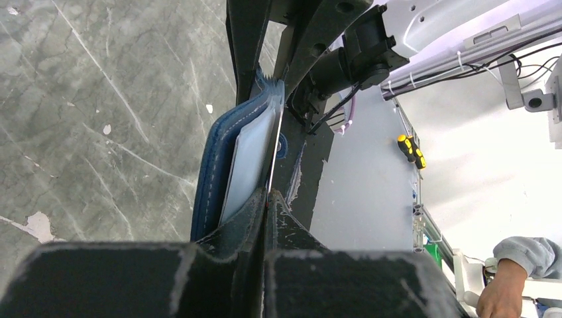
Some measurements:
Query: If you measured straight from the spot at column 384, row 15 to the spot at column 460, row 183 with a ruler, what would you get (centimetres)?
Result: 121 centimetres
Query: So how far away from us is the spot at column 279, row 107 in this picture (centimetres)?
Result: 14 centimetres
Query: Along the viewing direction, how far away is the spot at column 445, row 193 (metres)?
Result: 1.39 metres
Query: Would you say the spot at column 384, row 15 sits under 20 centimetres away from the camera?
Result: No
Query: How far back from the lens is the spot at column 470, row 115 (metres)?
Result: 0.97 metres
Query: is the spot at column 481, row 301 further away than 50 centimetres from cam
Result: Yes
